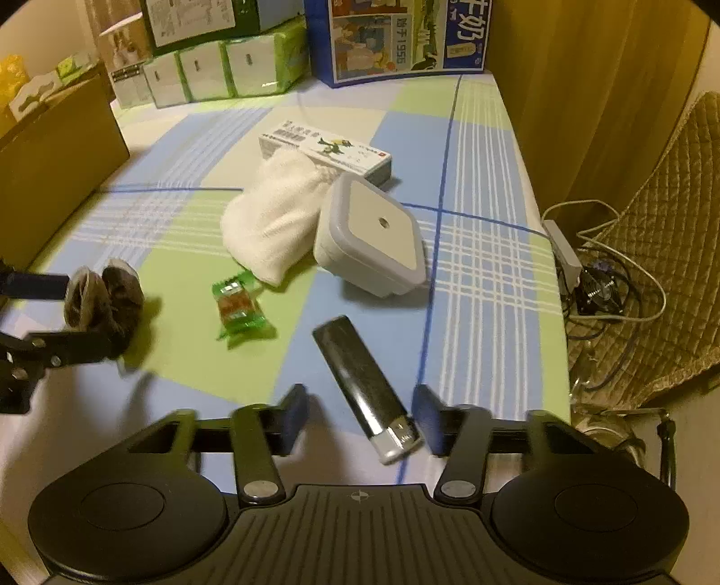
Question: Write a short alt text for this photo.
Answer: A black gripper reaches over a checked tablecloth scattered with small household items.

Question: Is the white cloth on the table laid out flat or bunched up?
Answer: The white cloth is bunched up.

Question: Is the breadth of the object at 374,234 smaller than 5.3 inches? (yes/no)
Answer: Yes.

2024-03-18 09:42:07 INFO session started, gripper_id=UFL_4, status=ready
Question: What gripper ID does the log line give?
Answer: The log line gives the gripper ID as UFL_4.

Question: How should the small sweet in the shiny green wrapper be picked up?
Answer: Gently, without crushing it

